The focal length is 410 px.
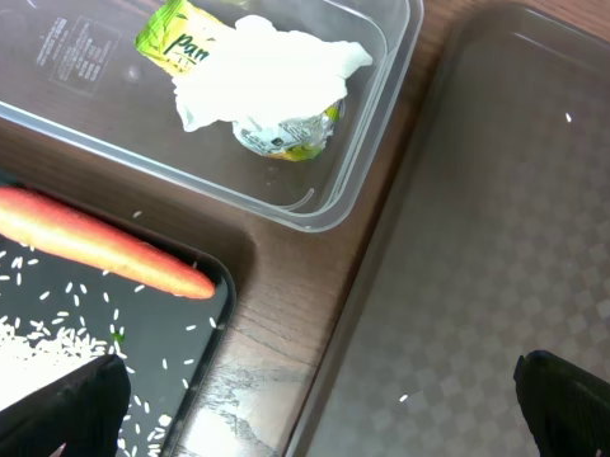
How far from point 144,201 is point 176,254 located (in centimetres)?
4.1

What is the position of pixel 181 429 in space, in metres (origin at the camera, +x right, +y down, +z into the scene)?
(-0.077, 0.125, 0.258)

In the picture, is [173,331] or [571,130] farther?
[571,130]

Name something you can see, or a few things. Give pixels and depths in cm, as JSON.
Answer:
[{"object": "yellow-green wrapper", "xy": [176, 26], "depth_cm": 25.8}, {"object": "carrot", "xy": [93, 241], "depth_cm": 24.0}]

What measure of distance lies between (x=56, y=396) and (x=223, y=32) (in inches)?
9.43

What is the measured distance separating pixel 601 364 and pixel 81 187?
36.9 cm

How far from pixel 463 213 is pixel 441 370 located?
106 mm

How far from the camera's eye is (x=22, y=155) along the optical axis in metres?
0.272

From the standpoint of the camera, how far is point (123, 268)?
0.804 feet

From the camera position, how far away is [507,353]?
0.888 ft

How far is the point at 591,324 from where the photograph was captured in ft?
0.903

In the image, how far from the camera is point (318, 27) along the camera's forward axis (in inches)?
9.71

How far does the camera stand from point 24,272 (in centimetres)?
26.0

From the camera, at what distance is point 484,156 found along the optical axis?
284 millimetres

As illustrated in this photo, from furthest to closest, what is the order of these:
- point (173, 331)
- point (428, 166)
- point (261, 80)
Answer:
point (428, 166) > point (173, 331) > point (261, 80)

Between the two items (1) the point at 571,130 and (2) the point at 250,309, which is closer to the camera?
(2) the point at 250,309

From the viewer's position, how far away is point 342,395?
26.3 cm

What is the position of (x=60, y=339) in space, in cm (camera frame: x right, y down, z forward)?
(-14.9, 6.8, 25.8)
